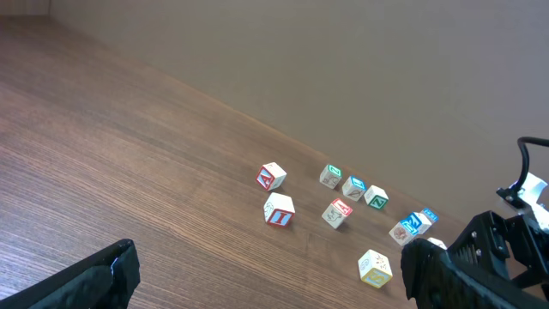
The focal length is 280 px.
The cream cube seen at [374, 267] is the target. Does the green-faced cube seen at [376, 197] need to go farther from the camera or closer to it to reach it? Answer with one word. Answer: Closer
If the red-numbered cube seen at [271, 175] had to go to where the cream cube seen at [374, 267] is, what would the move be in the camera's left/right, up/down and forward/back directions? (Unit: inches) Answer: Right: 5.1 inches, down: 4.3 inches and back: 2.7 inches
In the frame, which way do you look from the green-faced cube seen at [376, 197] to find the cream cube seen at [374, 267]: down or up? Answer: Down
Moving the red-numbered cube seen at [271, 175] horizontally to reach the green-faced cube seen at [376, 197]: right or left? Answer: Right
